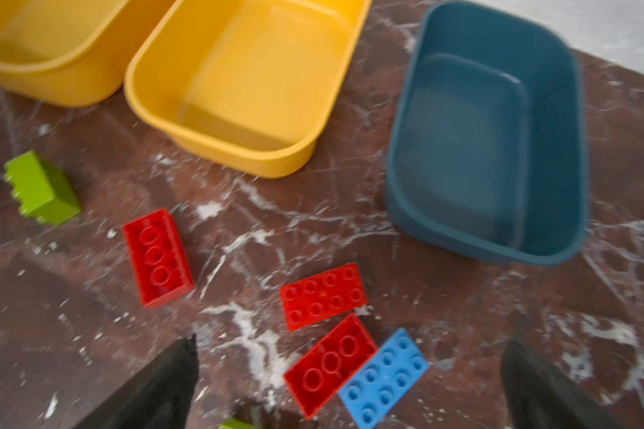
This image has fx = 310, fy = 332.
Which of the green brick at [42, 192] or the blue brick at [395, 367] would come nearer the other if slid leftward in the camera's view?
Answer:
The blue brick
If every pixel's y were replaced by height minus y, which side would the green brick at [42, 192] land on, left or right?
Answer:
Left
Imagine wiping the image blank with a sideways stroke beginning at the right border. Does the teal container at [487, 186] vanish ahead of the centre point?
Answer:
Yes
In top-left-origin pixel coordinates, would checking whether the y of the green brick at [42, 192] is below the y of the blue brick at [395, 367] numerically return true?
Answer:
Yes
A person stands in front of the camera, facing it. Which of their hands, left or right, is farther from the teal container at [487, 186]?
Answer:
Right
